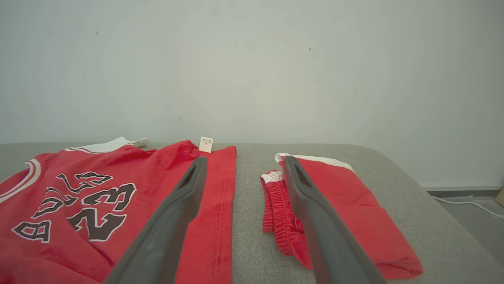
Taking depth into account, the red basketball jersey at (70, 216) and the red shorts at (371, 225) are 37 cm apart.
